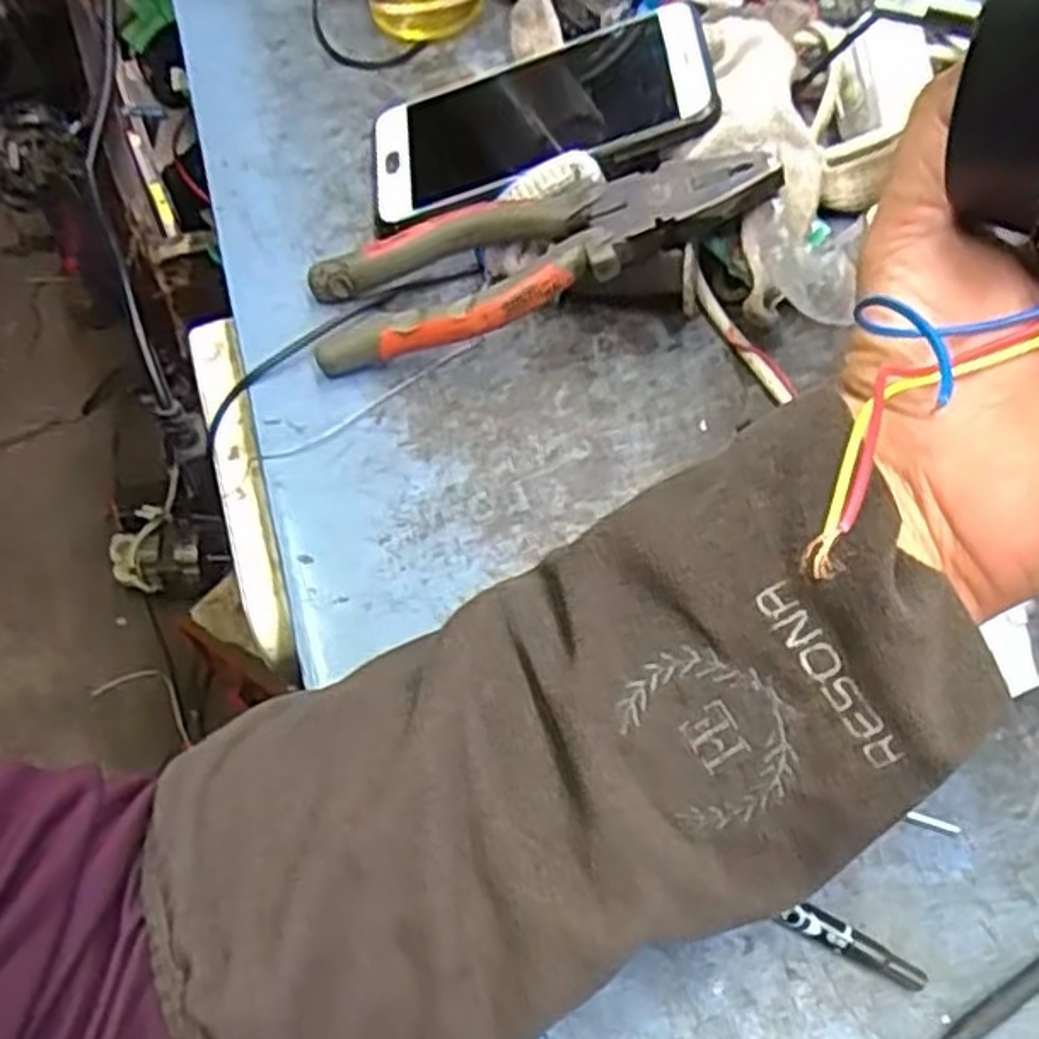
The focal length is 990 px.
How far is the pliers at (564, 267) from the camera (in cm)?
39.9
